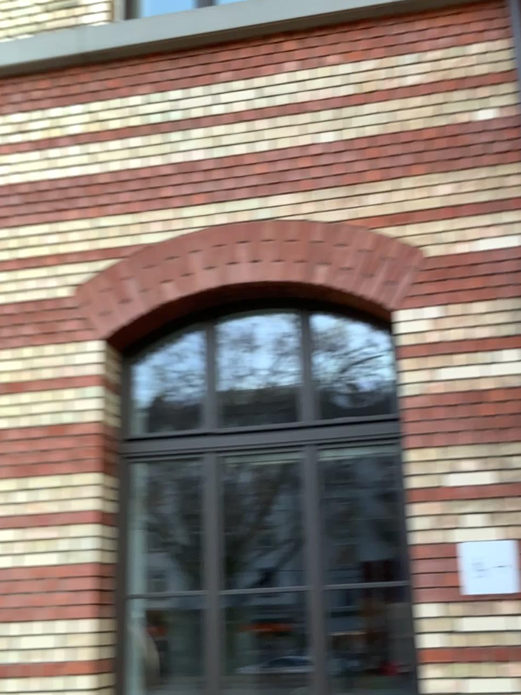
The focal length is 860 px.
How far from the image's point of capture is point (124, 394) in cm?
495

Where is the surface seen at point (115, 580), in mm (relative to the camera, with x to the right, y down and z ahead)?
(-773, 1246, 4608)

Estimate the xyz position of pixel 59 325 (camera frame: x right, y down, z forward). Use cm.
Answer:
(-116, -12, 505)

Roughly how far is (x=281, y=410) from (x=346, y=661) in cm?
142

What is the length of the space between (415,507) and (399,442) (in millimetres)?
367

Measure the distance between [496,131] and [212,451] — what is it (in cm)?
238

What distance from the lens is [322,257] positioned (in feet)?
15.9

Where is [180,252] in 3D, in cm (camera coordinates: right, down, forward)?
(-46, -54, 504)

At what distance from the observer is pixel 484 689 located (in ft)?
13.1

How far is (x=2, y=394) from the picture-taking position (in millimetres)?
4964

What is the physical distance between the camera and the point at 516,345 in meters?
4.45

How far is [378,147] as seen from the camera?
197 inches

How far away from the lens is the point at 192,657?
460 cm

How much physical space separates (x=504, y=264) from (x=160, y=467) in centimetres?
221

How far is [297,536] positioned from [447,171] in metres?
2.18

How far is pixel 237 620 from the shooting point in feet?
15.2

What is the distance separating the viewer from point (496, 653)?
4023 mm

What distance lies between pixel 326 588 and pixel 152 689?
107 centimetres
